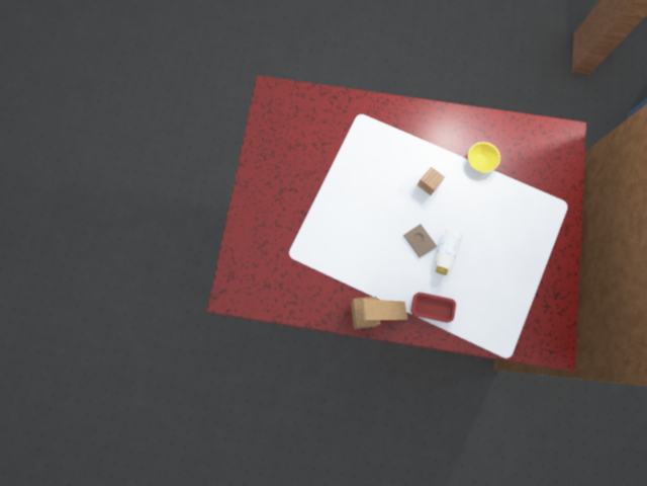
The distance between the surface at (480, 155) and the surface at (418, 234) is 28.4 cm.
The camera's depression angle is 77°.
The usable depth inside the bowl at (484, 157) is 3.0 cm.
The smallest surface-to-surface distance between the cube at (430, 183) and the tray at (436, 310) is 26.1 cm.
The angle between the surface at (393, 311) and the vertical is 34°.
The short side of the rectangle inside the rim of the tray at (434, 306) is 4.5 cm.
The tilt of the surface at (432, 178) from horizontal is 0°.
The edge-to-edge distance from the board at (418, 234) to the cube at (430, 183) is 8.3 cm.
